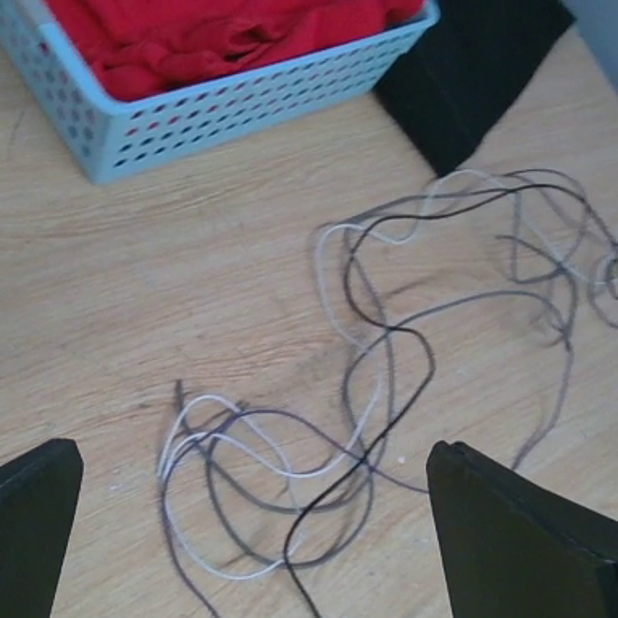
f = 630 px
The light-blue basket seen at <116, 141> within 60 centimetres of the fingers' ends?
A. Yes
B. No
A.
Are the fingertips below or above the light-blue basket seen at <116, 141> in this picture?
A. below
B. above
A.
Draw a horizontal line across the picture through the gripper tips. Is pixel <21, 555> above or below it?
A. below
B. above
A.
